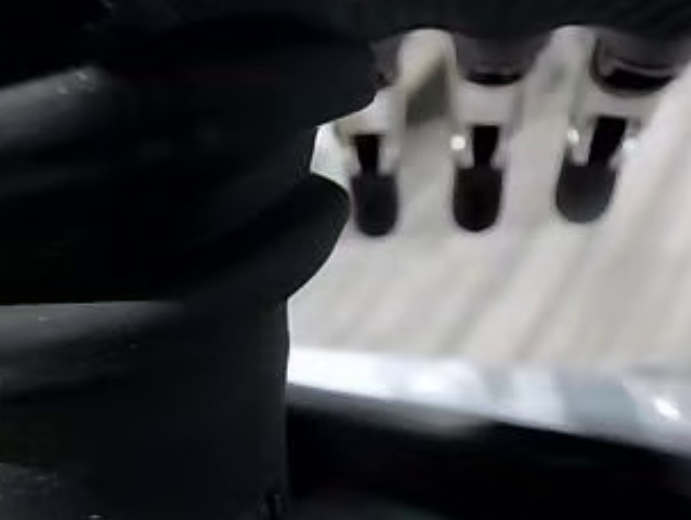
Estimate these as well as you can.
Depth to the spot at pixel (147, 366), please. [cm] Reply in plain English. The spot at pixel (147, 366) appears at a camera distance of 5.3 cm.
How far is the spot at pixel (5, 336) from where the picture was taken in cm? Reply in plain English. In camera coordinates, the spot at pixel (5, 336) has a depth of 4.8 cm.
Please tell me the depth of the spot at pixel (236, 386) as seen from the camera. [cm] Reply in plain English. Measured from the camera, the spot at pixel (236, 386) is 5.7 cm away.
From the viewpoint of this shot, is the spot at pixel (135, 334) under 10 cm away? Yes.
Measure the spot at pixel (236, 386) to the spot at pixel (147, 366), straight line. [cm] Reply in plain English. The 3D distance between the spot at pixel (236, 386) and the spot at pixel (147, 366) comes to 0.8 cm.
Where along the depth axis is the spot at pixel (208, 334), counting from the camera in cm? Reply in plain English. The spot at pixel (208, 334) is at a depth of 5.4 cm.
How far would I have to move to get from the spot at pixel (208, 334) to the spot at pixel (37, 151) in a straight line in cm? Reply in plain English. The real-world distance between the spot at pixel (208, 334) and the spot at pixel (37, 151) is approximately 1.8 cm.
